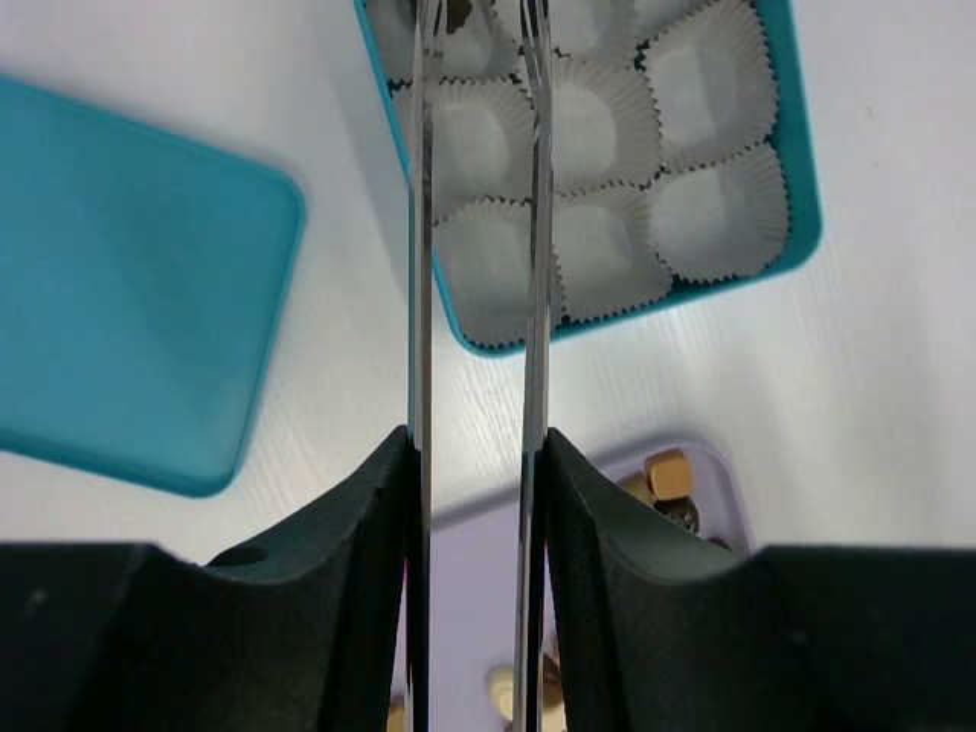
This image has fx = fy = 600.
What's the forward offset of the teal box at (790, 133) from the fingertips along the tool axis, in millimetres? Ignoring sideways offset, the teal box at (790, 133) is ahead of the fingertips along the tool axis by 183 millimeters.
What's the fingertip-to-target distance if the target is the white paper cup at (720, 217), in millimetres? The distance separating the white paper cup at (720, 217) from the fingertips is 243 millimeters.
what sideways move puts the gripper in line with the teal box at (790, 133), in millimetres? The off-center distance of the teal box at (790, 133) from the gripper centerline is 148 millimeters to the right.
